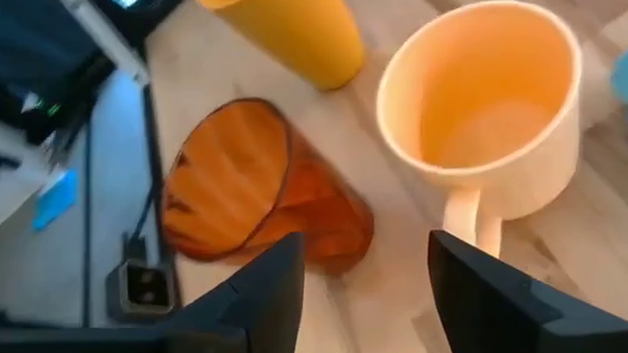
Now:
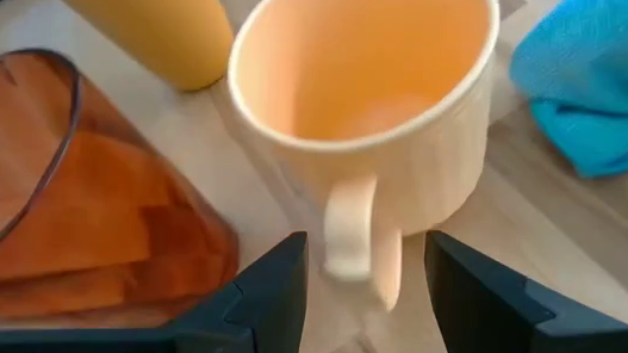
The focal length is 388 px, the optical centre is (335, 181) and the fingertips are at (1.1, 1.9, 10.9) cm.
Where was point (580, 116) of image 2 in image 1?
out of view
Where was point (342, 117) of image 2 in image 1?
[456, 125]
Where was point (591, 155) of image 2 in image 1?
out of view
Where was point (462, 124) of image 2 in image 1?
[549, 153]
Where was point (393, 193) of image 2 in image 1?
[494, 196]
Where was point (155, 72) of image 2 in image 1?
[302, 76]
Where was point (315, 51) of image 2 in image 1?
[436, 81]
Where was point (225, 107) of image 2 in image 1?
[358, 106]
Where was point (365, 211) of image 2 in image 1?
[472, 212]
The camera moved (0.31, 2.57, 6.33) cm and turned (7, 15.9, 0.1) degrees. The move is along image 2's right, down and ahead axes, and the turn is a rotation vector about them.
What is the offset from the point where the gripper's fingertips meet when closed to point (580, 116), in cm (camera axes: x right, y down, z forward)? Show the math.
Match in image 1: out of view, so can't triangulate
Depth ~ 16.5 cm
Right of the camera ~ 10.6 cm
Down from the camera ~ -2.8 cm
Offset = (right, down, depth) - fingertips = (10.6, -2.8, 16.5) - (1.1, 1.9, 10.9) = (9.5, -4.7, 5.6) cm
Between the fingers? no
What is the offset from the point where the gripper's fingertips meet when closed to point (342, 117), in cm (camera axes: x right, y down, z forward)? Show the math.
Match in image 1: (456, 125)
Lens distortion: small
Corrected for the turn = (456, 125) rotated by (-7, -15.9, -0.1) degrees = (344, 174)
Shift in y = 174 - 117 = 57 px
Pixels from centre = 174 - 181 = -7 px
Depth = (focal length * move down - pixels from centre * move ahead) / shift = (388 * 2.57 - (-7) * 6.33) / 57 = (997.16 - (-44.31)) / 57 = 1041.47 / 57 = 18.3 cm
Right of the camera = (x - centre x) * depth / focal length = (342 - 335) * 18.3 / 388 = 0.3 cm
Down from the camera = (y - centre y) * depth / focal length = (117 - 181) * 18.3 / 388 = -3.0 cm
Offset = (right, down, depth) - fingertips = (0.3, -3.0, 18.3) - (1.1, 1.9, 10.9) = (-0.8, -4.9, 7.4) cm
Between the fingers? no
